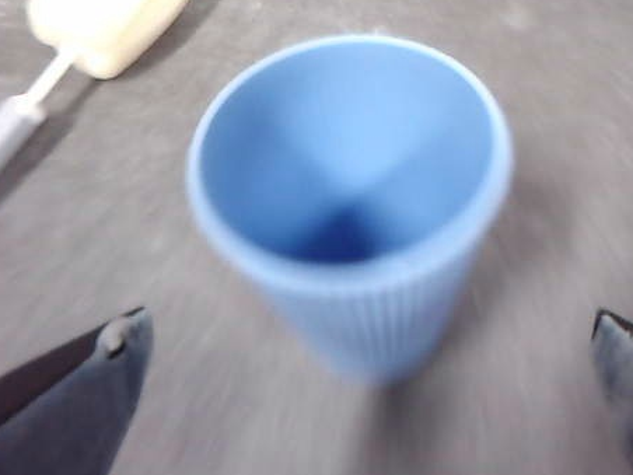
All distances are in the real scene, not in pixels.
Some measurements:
1. Say how far the point at <591, 234> is from the point at <462, 124>.
5 in.
2. Guess how far the empty cup at pixel <352, 198> is from the lens.
9 in.
3. Depth of the point at <296, 240> from the viewer?
9 in.
4. Estimate how far from the lens the point at <462, 124> is.
7 in.
